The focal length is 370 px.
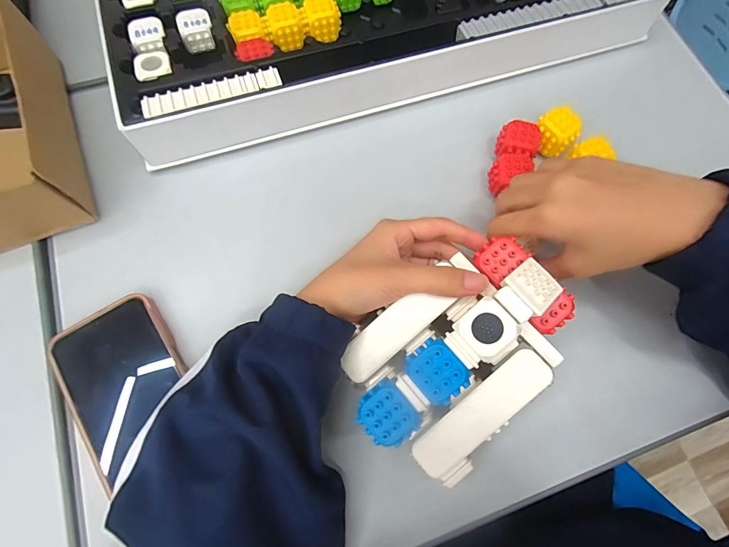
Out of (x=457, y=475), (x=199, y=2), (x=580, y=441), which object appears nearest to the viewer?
(x=457, y=475)

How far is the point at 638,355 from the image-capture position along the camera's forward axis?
0.31m

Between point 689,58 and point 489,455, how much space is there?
48.6 centimetres

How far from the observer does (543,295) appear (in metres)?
0.22

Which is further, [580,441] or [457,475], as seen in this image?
[580,441]

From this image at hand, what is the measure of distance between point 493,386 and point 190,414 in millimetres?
197

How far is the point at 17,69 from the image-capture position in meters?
0.31

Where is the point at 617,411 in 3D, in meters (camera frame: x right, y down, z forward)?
(0.207, 0.113, 0.294)

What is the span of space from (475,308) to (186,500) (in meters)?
0.20

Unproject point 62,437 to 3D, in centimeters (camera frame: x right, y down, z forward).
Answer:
(-22.7, 12.5, 28.6)

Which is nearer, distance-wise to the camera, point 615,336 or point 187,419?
point 187,419

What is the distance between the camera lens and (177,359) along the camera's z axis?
30.1 centimetres

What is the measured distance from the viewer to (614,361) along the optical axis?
1.004 feet

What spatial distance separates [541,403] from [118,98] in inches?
17.11

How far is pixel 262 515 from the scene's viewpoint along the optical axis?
22.4cm

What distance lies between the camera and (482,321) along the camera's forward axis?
22.1 cm

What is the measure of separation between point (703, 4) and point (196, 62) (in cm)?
159.4

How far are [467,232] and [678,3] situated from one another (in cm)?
157.6

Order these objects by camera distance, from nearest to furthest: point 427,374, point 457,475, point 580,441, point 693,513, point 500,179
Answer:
point 427,374
point 457,475
point 580,441
point 500,179
point 693,513

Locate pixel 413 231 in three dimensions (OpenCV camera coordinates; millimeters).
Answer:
(38, -32, 286)

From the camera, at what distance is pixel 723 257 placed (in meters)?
0.21

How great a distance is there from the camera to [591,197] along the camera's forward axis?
240mm

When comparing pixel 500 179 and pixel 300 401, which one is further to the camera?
pixel 500 179
